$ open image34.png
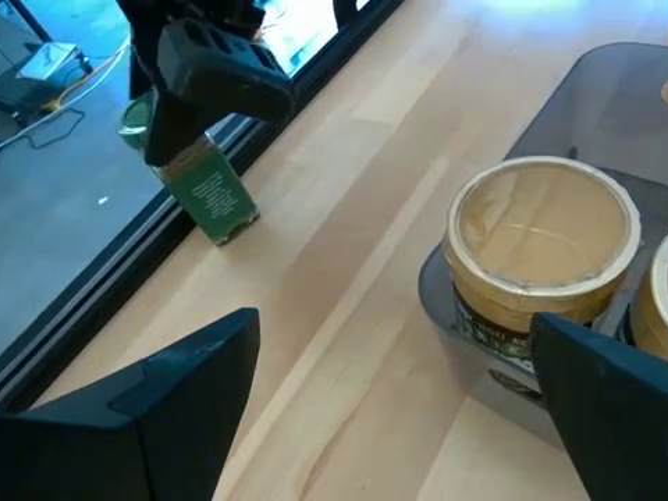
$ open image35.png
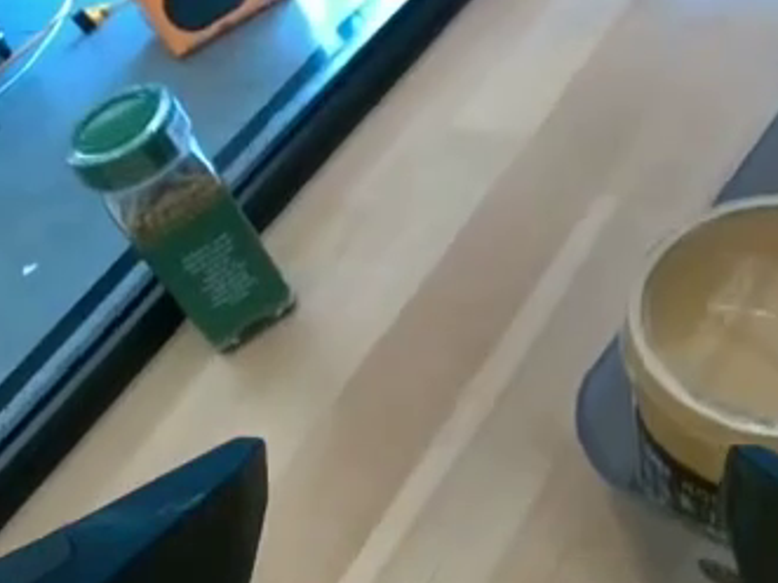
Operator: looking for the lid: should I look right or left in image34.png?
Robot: Right
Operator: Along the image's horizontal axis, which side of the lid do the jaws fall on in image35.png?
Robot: Right
